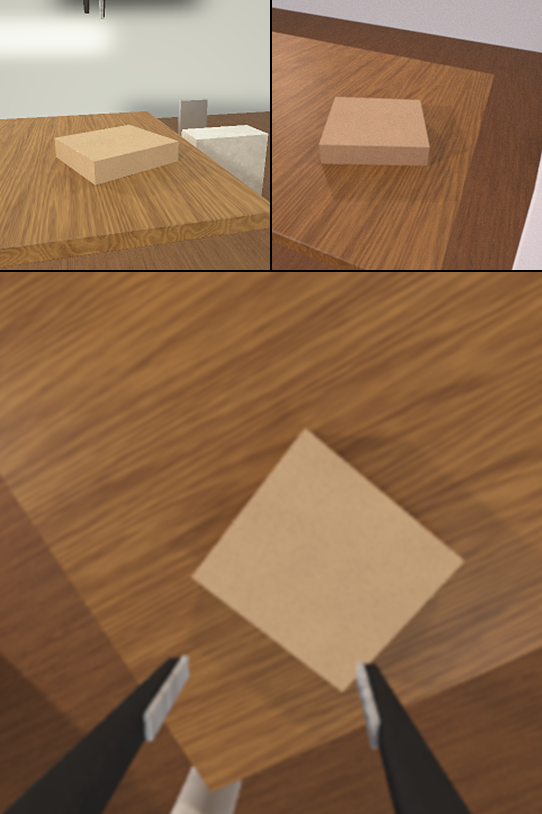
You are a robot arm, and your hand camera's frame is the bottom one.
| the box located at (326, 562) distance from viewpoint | 37.9 centimetres |
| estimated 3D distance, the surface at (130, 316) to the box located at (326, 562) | 31.7 centimetres |
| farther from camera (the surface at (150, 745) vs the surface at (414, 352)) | the surface at (150, 745) |
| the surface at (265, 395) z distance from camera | 40.4 centimetres |
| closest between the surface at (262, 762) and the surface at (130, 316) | the surface at (130, 316) |
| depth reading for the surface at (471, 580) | 40.6 centimetres |
